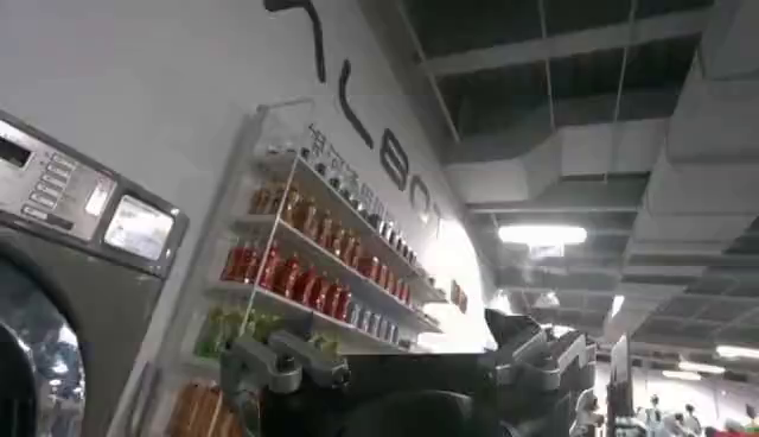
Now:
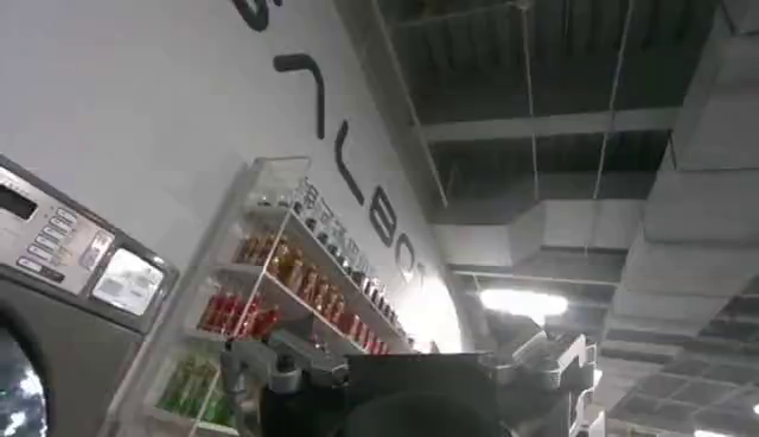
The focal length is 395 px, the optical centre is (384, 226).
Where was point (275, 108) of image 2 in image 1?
[272, 52]
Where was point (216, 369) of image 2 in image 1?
[243, 316]
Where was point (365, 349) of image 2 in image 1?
[387, 290]
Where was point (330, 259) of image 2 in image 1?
[344, 204]
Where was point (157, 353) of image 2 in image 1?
[186, 305]
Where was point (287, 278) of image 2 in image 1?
[302, 225]
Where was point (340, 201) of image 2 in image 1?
[349, 145]
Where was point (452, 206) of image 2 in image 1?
[464, 143]
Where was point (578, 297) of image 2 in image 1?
[598, 226]
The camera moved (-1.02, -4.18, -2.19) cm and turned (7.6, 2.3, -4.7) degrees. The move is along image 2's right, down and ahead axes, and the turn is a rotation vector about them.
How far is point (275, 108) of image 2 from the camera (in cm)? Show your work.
Match in image 1: (272, 52)
Lens distortion: small
Corrected for the turn = (272, 52) rotated by (-7.6, -2.3, 4.7) degrees = (273, 101)
Shift in y = 101 - 108 = -7 px, too small to triangulate
Depth ≈ 225.7 cm
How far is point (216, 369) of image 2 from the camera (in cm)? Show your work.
Match in image 1: (243, 316)
Lens distortion: small
Corrected for the turn = (243, 316) rotated by (-7.6, -2.3, 4.7) degrees = (209, 362)
Shift in x = 209 - 216 = -7 px, too small to triangulate
Depth ≈ 162.2 cm
